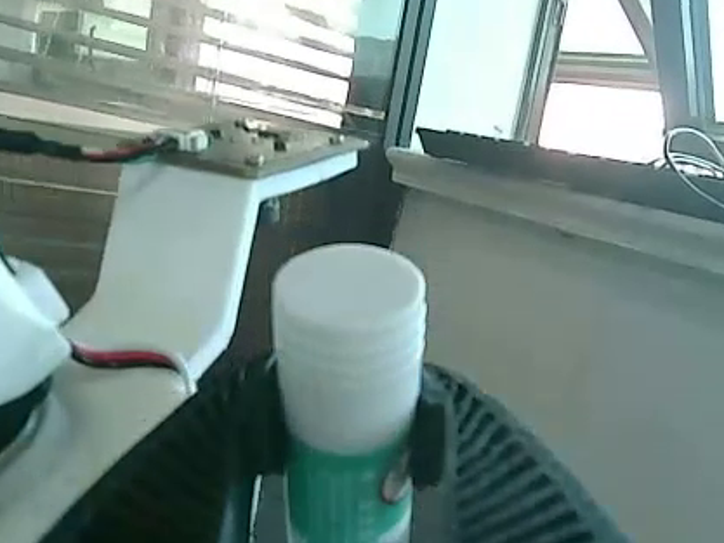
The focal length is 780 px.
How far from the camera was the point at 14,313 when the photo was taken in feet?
0.36

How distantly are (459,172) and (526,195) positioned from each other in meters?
0.07

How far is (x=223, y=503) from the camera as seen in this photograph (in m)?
0.09

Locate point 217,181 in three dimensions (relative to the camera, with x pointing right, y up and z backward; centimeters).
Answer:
(-2.8, 1.8, -15.5)

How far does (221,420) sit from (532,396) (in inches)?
20.89

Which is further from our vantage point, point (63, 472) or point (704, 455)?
point (704, 455)

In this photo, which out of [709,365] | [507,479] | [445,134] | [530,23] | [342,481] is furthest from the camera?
[530,23]

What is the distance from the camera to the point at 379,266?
11.8 centimetres

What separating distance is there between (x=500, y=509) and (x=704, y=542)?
476 millimetres

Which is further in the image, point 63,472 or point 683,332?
point 683,332

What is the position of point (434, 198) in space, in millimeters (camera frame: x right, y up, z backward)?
(65, 65, -689)

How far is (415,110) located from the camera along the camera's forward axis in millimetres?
685

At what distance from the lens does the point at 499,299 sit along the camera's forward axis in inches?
25.00

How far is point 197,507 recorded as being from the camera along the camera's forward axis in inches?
3.68

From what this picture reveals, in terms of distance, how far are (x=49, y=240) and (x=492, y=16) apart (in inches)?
16.91

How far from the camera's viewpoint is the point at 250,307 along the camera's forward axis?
2.303 feet

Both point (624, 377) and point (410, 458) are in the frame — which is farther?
point (624, 377)

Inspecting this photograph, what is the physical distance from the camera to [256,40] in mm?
629

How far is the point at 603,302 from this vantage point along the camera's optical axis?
554 mm

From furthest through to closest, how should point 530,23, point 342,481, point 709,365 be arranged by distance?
point 530,23 → point 709,365 → point 342,481

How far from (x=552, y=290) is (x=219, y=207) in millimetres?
471

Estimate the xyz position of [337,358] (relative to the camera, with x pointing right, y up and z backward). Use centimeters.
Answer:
(-0.3, -1.2, -10.7)

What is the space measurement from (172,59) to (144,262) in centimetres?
48.1
